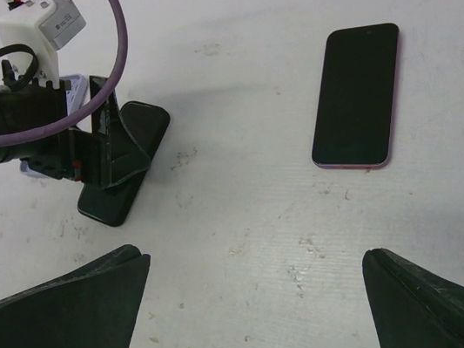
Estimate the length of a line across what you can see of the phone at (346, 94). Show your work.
True size: about 6.8 cm
Edges: (320, 92), (392, 98)
Size in the image = sqrt((392 - 320)^2 + (98 - 92)^2) = 72 px
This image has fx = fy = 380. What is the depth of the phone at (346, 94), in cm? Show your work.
Distance from the camera = focal length * true size / size in the image = 380 * 6.8 / 72 = 35.9 cm
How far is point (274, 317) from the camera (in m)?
0.336
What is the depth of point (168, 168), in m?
0.431
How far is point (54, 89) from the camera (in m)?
0.324
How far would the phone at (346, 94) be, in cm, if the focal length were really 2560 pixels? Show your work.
Distance from the camera = focal length * true size / size in the image = 2560 * 6.8 / 72 = 241.8 cm
